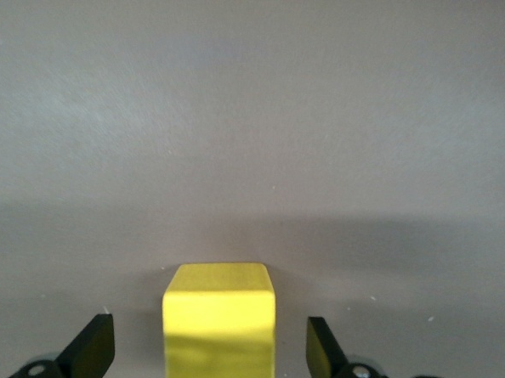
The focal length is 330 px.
Q1. How far would my fingertips travel in a straight line to get to the yellow block at (220, 341)? Tell me briefly.
A1. Something like 2.0 centimetres.

